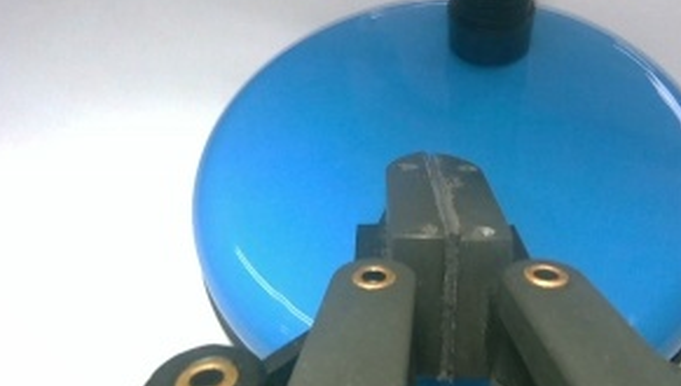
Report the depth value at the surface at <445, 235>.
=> Approximately 78 mm
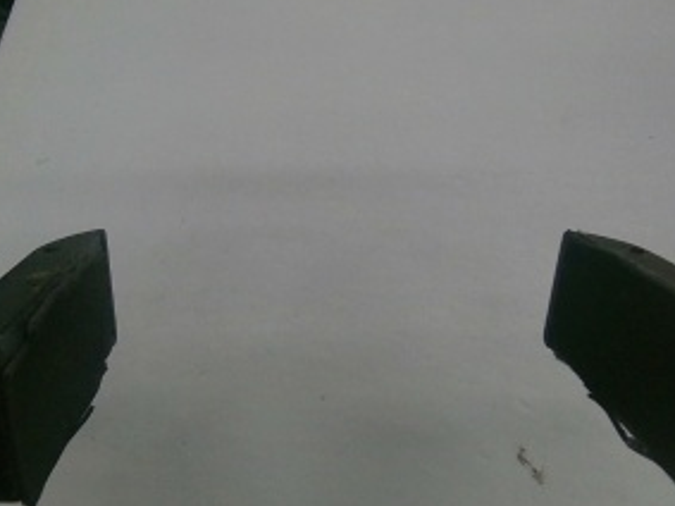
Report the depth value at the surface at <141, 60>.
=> Approximately 192 mm
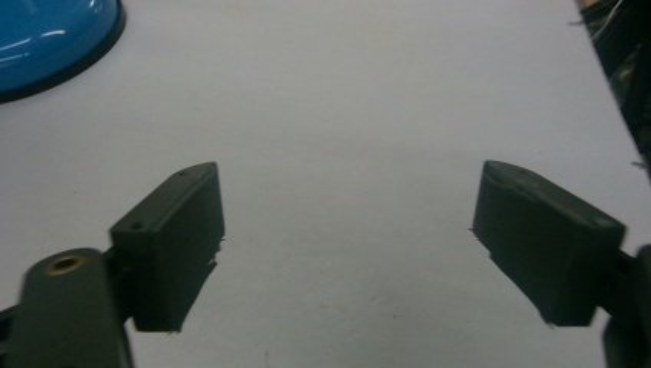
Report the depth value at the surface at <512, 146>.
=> Approximately 174 mm
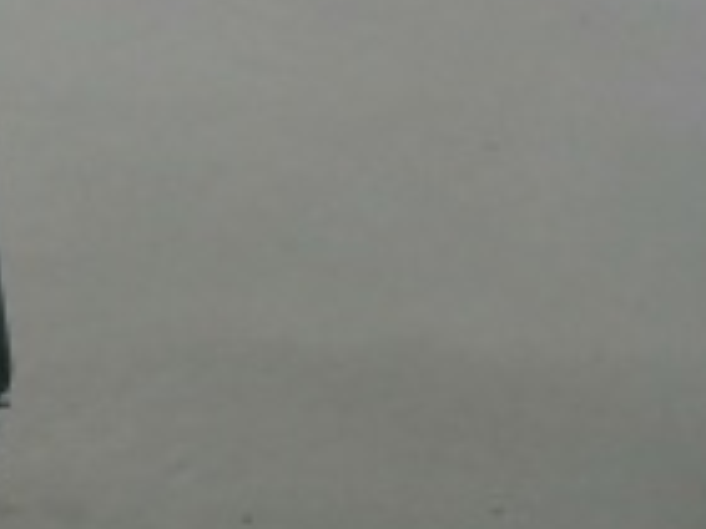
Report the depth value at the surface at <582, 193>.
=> Approximately 145 mm
